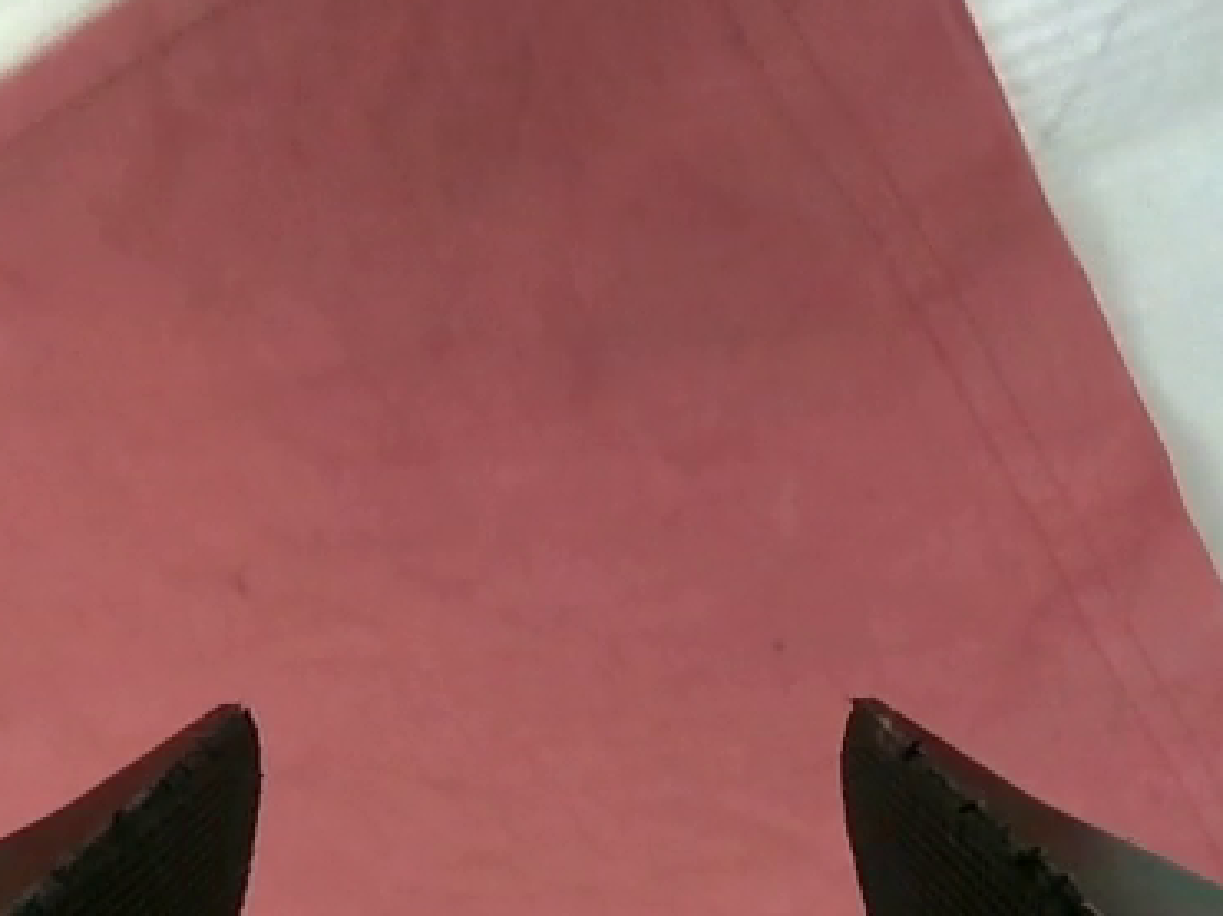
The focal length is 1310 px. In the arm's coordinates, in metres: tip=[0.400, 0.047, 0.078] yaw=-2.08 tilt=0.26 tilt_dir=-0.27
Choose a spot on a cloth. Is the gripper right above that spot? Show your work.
Cloth: at (507, 335)
Going straight down, the gripper lands at: (584, 415)
Gap right in the picture ~ -0.012 m
Gap up in the picture ~ 0.013 m
Picture right, in the arm's axes = (cos(yaw), sin(yaw)) = (cos(-2.08), sin(-2.08)) = (-0.487, -0.873)
Picture up, in the arm's axes = (-sin(yaw), cos(yaw)) = (0.873, -0.487)
Move = gap right * picture right + gap up * picture up = -0.012 * (-0.487, -0.873) + 0.013 * (0.873, -0.487) = (0.017, 0.004) m
Goal = tip + move = (0.400, 0.047) + (0.017, 0.004) = (0.417, 0.051) m
Length of the move = sqrt(0.017**2 + 0.004**2) = 0.017 m
Lined up (within 0.02 m)? 0.017 < 0.02, so yes
